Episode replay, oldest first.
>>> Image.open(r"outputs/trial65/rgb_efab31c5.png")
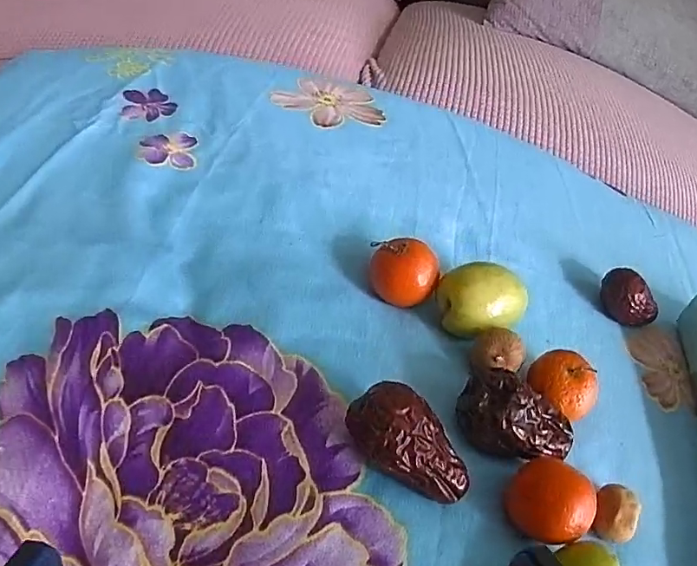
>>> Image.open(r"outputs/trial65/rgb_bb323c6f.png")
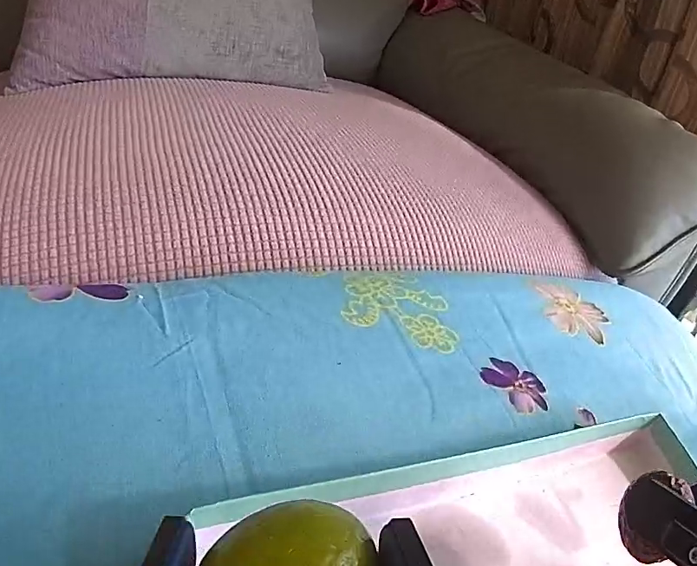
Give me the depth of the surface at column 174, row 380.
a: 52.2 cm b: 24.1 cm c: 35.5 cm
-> b
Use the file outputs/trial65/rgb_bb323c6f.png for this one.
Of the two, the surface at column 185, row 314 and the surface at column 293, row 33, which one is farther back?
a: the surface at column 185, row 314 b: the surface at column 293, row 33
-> b
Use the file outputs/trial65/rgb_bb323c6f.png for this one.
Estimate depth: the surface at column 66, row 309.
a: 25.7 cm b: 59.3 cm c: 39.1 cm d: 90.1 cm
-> a
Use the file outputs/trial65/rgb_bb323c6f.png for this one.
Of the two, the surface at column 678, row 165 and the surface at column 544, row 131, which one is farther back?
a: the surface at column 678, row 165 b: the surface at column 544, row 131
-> b
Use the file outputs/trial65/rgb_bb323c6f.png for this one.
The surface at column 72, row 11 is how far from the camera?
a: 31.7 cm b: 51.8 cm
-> b
